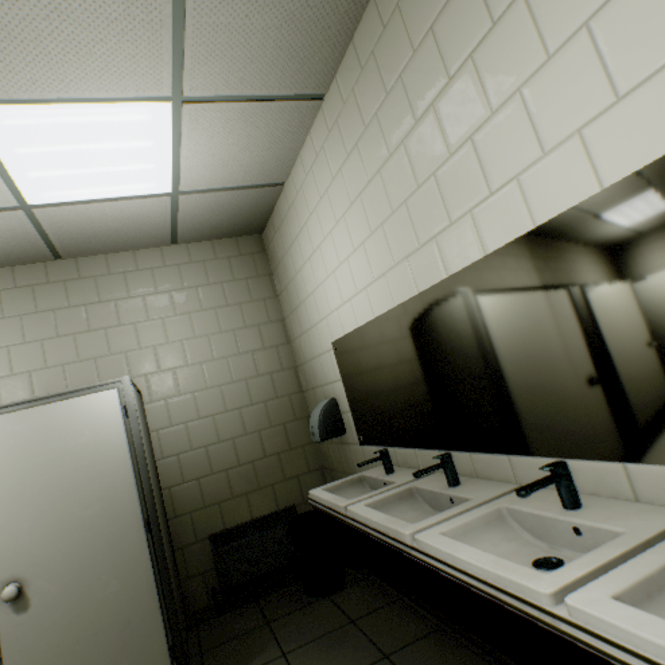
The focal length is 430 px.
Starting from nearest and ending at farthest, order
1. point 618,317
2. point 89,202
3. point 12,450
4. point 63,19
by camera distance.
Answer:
1. point 618,317
2. point 63,19
3. point 12,450
4. point 89,202

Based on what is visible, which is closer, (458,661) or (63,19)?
(63,19)

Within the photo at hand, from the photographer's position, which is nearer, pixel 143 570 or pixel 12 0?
pixel 12 0

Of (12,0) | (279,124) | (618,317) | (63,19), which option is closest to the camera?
(618,317)

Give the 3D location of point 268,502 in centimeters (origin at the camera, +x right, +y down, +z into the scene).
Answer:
(-60, 155, 393)

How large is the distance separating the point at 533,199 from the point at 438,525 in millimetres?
1195

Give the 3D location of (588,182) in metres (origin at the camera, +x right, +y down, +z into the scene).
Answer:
(0.76, -0.45, 1.32)

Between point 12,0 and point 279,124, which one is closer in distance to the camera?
point 12,0

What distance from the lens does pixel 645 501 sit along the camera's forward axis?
54.5 inches

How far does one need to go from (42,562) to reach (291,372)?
245 centimetres

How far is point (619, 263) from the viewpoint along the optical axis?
4.25 ft

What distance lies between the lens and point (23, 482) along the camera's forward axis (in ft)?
7.69

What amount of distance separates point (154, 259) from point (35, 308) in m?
1.09

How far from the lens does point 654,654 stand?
0.82 meters

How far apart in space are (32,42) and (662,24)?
87.6 inches

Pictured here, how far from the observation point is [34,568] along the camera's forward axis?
228 centimetres

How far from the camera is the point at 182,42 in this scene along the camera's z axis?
1974 millimetres

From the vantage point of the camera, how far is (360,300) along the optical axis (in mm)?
2796

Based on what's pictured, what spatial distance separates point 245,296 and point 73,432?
6.99 feet

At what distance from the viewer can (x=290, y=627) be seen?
311 cm

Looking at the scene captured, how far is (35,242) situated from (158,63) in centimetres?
207

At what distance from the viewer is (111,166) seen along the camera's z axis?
2666 millimetres

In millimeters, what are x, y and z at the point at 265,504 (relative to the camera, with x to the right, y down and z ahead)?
(-618, 1558, 3918)
